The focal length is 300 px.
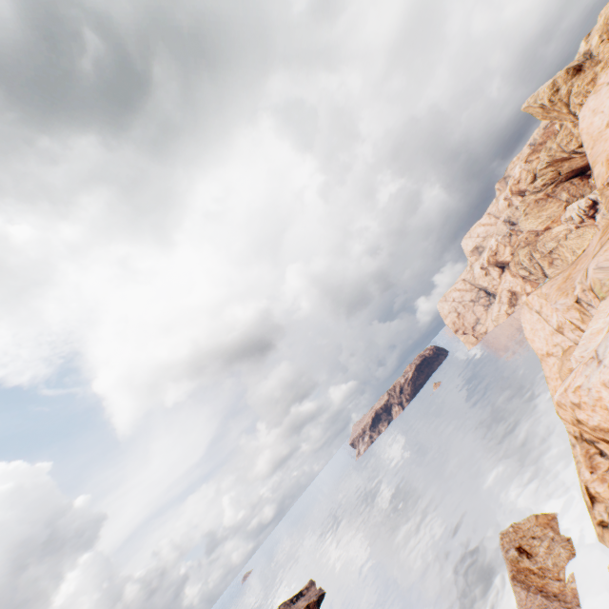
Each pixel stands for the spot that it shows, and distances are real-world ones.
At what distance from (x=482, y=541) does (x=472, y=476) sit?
1836 centimetres

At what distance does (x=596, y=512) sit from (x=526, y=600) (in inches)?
455

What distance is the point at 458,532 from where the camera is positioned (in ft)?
172

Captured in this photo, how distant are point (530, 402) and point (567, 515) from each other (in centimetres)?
3179

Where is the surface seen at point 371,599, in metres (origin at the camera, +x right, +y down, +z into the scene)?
(13.40, 58.82, 60.81)

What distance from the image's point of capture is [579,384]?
43.0 ft

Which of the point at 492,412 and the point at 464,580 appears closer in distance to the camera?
the point at 464,580

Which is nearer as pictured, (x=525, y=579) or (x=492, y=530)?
(x=525, y=579)

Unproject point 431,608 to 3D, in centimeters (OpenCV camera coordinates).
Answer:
(1854, 4437, 4444)

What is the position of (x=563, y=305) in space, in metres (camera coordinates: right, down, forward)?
(23.13, 0.13, 27.16)

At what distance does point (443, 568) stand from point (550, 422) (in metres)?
29.9

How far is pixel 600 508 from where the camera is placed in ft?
101

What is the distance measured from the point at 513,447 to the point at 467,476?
1245 cm

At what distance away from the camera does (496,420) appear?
7162cm

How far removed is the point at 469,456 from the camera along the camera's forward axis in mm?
69750

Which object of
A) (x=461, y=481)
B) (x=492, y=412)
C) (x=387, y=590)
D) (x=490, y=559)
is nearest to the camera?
(x=490, y=559)

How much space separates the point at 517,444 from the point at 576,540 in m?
25.5

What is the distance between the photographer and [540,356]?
36906mm

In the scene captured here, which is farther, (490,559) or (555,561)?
(490,559)

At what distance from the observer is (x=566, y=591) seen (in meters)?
29.9

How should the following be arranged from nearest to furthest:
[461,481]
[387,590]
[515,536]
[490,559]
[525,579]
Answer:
[525,579], [515,536], [490,559], [387,590], [461,481]

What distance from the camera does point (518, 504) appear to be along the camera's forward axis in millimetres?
44781

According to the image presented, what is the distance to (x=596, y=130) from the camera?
25.5 meters
